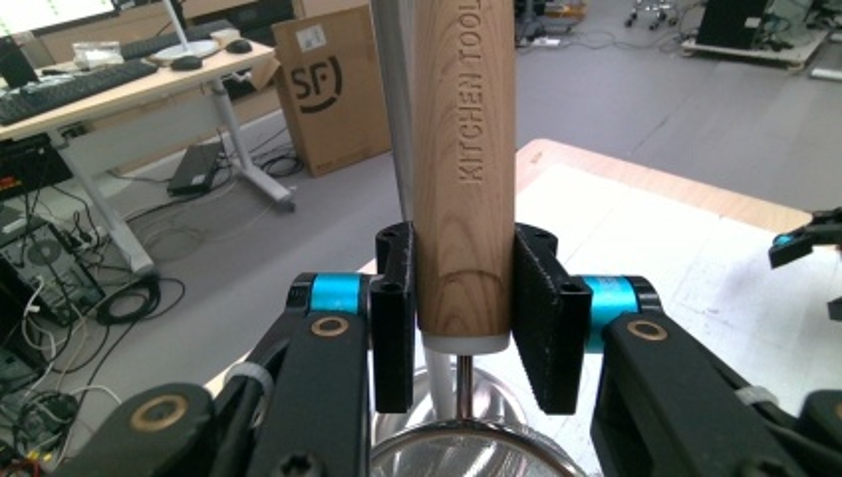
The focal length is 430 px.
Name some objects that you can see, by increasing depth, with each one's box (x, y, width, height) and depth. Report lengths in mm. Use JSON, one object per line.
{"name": "wooden office desk", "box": [475, 139, 367, 334], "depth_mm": 553}
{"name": "black computer keyboard", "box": [0, 60, 157, 65], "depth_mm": 1244}
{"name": "black computer tower", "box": [0, 280, 44, 116], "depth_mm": 1271}
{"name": "black computer tower", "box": [0, 207, 103, 119], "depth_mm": 1339}
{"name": "black computer mouse", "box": [171, 56, 32, 16], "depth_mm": 1347}
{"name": "black computer mouse", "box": [224, 38, 28, 16], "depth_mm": 1448}
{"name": "black computer keyboard", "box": [121, 20, 113, 40], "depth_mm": 1501}
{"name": "wooden office desk", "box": [0, 42, 290, 232], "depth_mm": 1573}
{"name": "brown cardboard box", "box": [274, 6, 115, 171], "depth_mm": 1789}

